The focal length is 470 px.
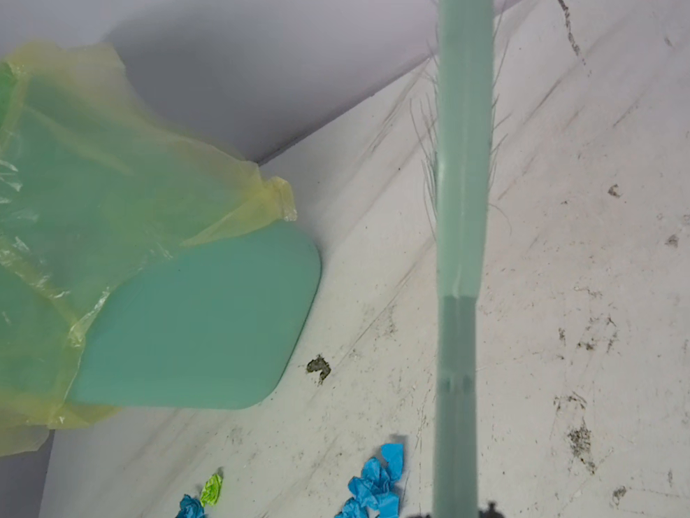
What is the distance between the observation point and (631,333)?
27.9 cm

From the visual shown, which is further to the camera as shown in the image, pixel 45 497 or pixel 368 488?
pixel 45 497

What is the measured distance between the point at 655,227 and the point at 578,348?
95 millimetres

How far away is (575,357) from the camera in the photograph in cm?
30.0

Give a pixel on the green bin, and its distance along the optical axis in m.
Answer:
[193,329], 0.410 m

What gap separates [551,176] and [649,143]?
0.075 meters

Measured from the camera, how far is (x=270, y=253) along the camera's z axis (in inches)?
17.53

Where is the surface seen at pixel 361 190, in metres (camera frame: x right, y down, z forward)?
(0.021, -0.066, 0.504)

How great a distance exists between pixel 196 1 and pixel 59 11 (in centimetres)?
12.6

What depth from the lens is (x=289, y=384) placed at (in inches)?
19.17

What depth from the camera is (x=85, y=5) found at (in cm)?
50.9

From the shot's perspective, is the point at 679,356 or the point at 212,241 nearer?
the point at 679,356

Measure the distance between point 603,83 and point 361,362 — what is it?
30.4 centimetres

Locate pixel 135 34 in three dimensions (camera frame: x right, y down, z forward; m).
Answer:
(-0.199, -0.208, 0.533)

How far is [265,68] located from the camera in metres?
0.559

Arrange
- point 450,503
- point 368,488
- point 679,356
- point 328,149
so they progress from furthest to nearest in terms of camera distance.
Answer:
point 328,149
point 368,488
point 679,356
point 450,503

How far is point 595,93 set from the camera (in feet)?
1.150

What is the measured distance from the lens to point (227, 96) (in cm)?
59.4

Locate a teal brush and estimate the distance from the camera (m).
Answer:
[462, 154], 0.083 m
